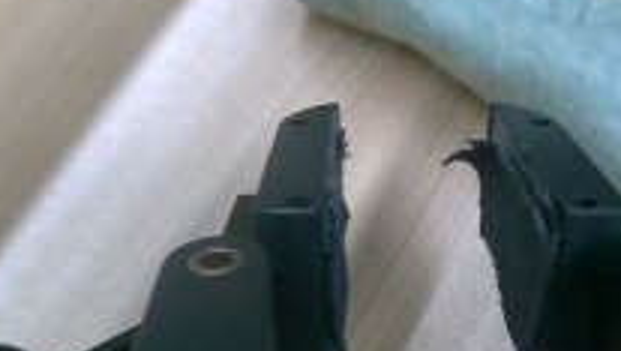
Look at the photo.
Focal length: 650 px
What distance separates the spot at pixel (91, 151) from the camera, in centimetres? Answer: 12.9 centimetres.
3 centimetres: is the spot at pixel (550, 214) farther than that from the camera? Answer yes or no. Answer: Yes.
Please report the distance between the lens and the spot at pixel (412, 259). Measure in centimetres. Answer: 12.5 centimetres.
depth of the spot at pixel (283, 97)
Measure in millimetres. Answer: 133 millimetres.
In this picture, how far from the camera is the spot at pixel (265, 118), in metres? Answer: 0.132 metres.
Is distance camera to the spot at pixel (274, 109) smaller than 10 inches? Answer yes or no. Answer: Yes.
